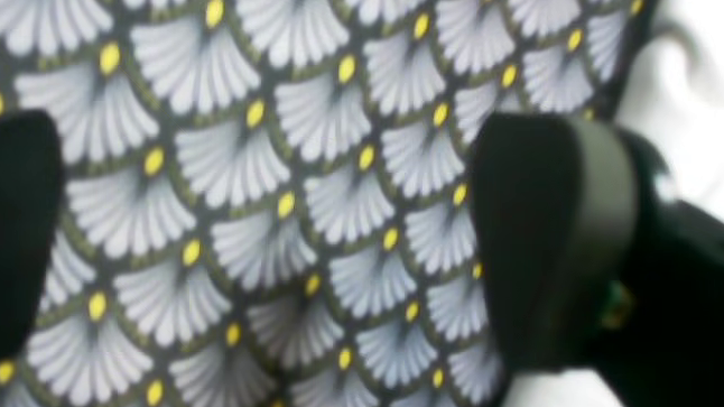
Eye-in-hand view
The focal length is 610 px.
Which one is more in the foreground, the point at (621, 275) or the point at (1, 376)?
The point at (621, 275).
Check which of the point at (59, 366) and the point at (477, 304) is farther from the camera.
The point at (477, 304).
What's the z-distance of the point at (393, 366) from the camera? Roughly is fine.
0.20 m.
